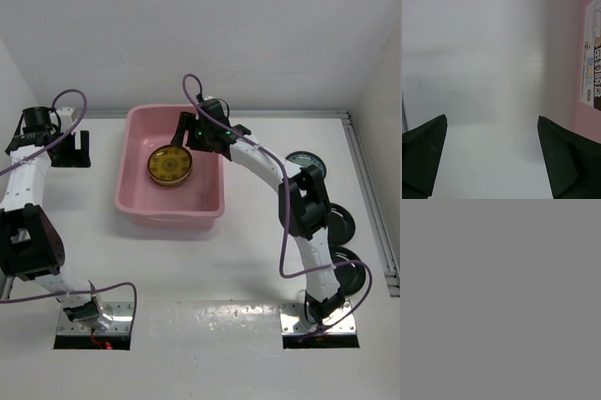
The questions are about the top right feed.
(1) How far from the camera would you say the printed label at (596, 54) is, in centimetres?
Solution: Looks like 22.3 cm.
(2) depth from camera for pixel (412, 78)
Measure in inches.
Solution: Roughly 12.1 in from the viewpoint.
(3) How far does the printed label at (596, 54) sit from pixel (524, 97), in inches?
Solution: It's about 5.4 in.
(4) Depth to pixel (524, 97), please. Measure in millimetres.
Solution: Estimated at 312 mm.
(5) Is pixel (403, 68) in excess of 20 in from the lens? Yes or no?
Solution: no
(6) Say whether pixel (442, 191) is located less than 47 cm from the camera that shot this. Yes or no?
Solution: yes
